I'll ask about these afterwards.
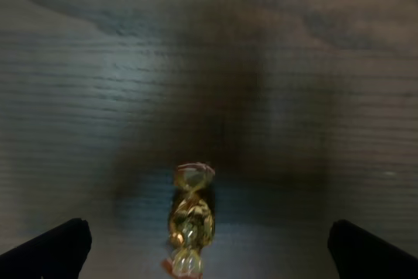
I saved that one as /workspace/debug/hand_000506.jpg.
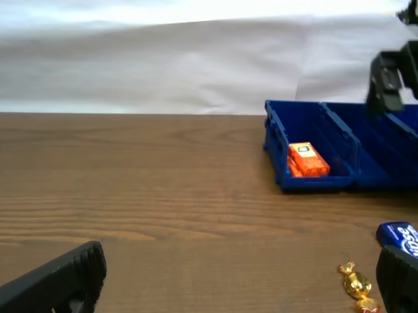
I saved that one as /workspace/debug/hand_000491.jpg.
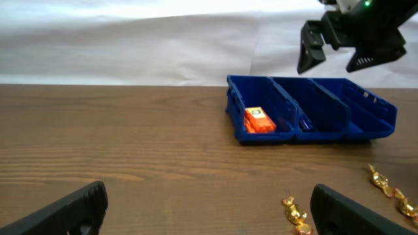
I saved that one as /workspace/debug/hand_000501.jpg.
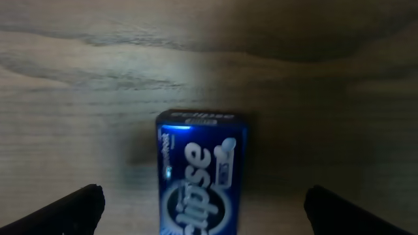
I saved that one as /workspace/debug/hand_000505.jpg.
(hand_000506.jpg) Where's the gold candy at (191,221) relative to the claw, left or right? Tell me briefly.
Easy: left.
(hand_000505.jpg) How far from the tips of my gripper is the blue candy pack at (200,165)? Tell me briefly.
Looks like 0.5 in.
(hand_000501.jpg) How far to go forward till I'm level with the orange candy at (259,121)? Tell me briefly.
Looks like 11.1 in.
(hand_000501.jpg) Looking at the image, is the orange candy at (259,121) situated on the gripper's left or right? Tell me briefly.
Looks like right.
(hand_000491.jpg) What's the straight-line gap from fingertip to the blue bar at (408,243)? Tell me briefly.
The gap is 11.0 in.
